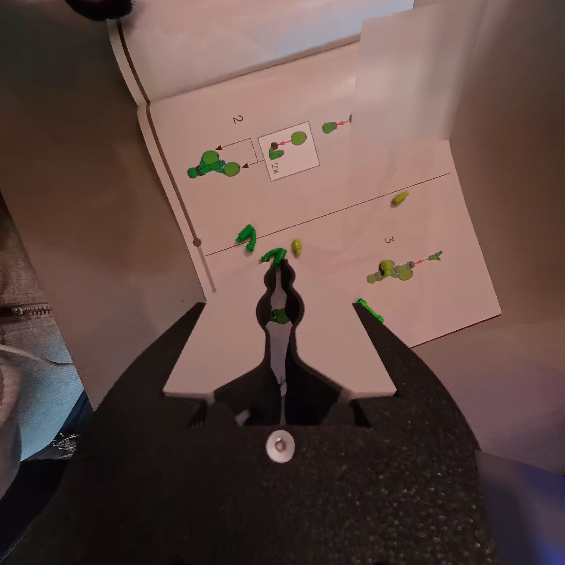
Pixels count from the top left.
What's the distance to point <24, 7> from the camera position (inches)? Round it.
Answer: Approx. 5 in
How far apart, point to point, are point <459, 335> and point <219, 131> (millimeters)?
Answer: Approx. 198 mm
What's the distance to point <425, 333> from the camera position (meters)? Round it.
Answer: Approx. 0.15 m
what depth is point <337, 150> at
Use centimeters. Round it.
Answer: Approx. 15 cm
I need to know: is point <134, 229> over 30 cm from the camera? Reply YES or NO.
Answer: NO
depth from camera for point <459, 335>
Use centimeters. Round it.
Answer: Approx. 15 cm
